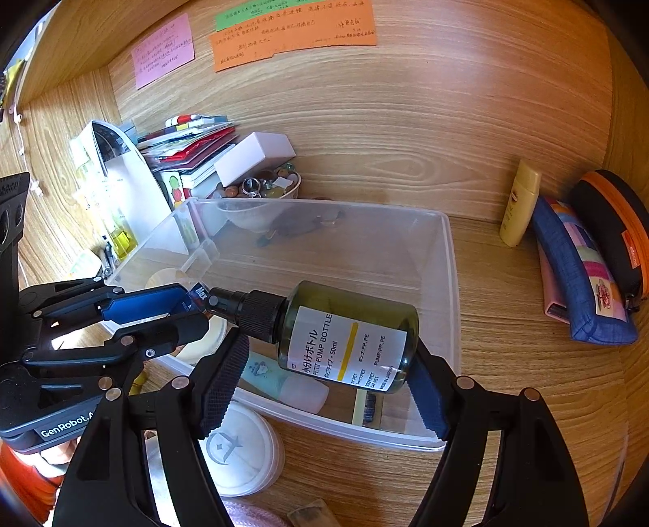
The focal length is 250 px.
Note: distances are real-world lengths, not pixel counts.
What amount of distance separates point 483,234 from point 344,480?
0.960 ft

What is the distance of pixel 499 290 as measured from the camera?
0.20 meters

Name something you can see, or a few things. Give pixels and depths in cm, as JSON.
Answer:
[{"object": "green spray bottle", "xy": [349, 337], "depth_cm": 8.7}]

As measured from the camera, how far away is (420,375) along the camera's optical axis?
0.08 metres

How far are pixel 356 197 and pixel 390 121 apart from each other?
11.2cm

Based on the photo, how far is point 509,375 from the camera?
0.465ft

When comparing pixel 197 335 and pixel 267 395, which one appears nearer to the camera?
pixel 197 335

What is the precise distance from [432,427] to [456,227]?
10.55 inches

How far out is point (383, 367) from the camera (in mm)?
85

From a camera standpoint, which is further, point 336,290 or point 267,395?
point 267,395

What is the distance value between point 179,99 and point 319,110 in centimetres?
22.6

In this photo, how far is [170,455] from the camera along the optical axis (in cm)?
4.2

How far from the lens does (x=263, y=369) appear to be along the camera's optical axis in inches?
6.40

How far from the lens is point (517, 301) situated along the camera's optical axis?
0.19 m

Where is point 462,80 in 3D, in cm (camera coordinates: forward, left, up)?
(17.5, -14.9, 20.0)

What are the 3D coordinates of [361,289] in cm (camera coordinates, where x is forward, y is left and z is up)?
(22.6, -3.7, -1.8)

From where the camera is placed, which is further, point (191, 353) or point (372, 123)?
point (372, 123)

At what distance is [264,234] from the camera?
26.5cm
